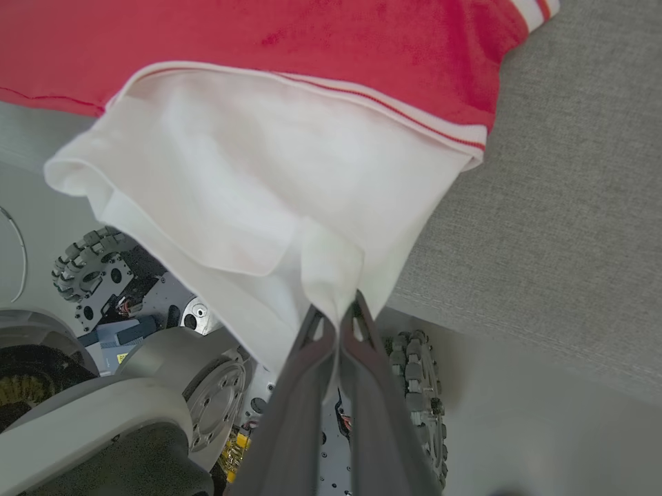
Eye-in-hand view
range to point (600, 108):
0.127 m
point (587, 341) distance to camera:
0.151 m
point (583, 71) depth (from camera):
0.127 m
